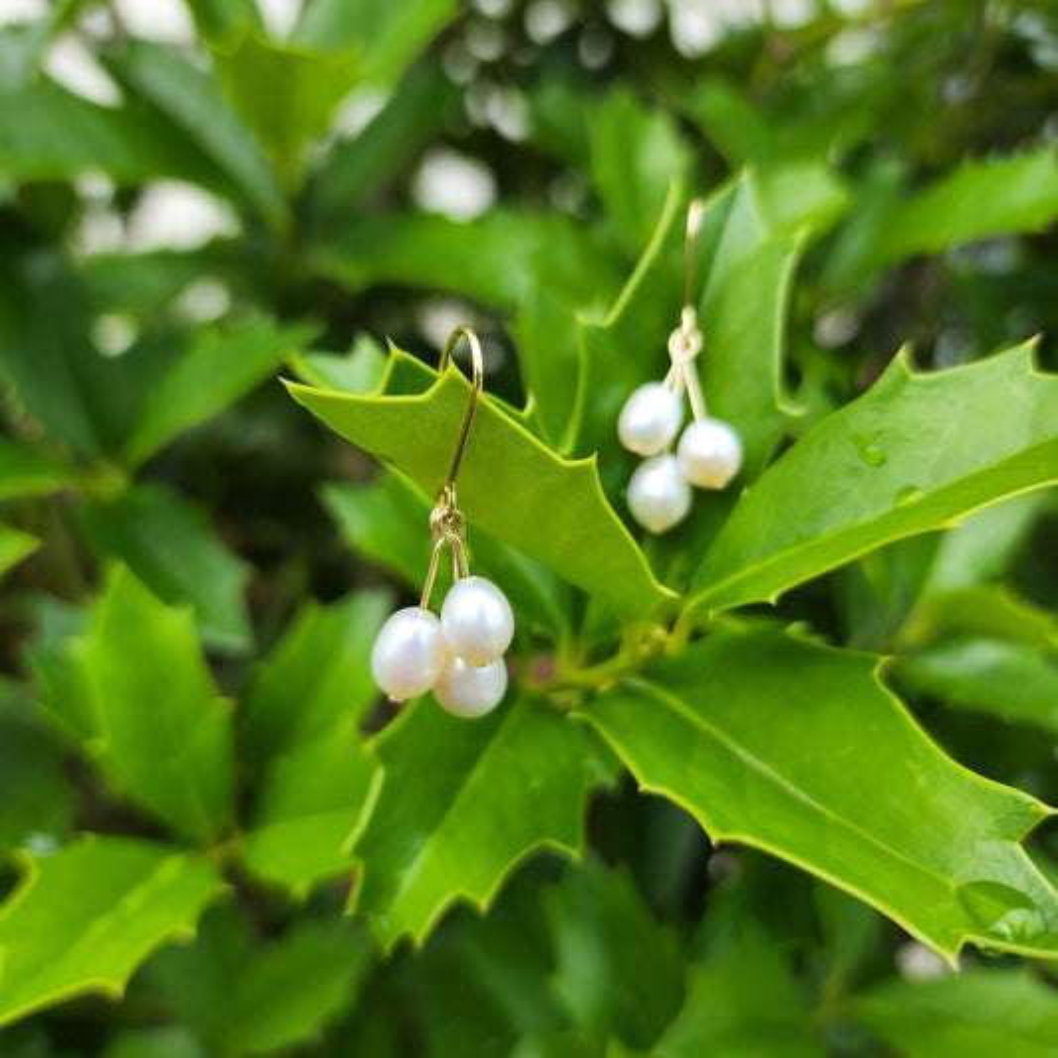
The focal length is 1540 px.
the green leaf @ (499, 483) distance from the spot at pixel (715, 654) (meters) ... 0.03
depth offset the spot at pixel (169, 656) relative to the green leaf @ (499, 483) (meters) ... 0.06
point-to-point distance the spot at pixel (485, 842)–the pearl earring @ (463, 610) (meters) ... 0.02
distance from the spot at pixel (169, 656) to the white pearl @ (407, 654) (meters) ... 0.06
the pearl earring @ (463, 610) z distance from camera (meters) ... 0.12
depth at the spot at pixel (715, 654) (meters) ... 0.14
